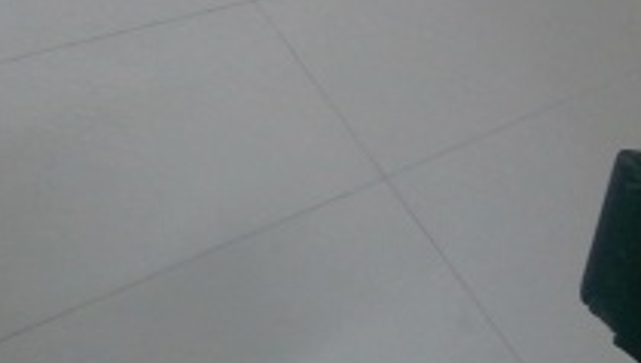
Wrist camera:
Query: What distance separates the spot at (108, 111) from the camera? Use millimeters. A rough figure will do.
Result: 219 mm
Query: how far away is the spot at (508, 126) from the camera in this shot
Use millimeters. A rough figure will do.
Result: 282 mm
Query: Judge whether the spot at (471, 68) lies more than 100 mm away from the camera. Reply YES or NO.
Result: YES
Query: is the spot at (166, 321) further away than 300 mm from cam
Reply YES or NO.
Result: NO
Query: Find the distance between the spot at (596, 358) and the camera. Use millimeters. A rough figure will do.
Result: 233 mm
